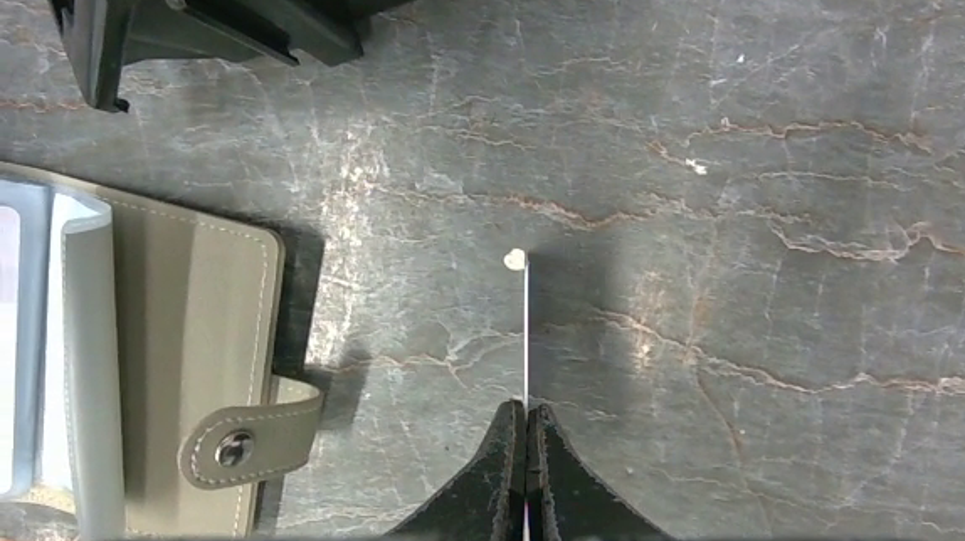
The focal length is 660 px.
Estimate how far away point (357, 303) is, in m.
0.192
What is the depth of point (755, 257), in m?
0.184
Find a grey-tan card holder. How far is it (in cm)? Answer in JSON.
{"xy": [214, 425], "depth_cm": 15.2}
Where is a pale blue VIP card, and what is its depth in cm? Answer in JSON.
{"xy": [24, 202], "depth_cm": 18.8}
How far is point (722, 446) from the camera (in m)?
0.195
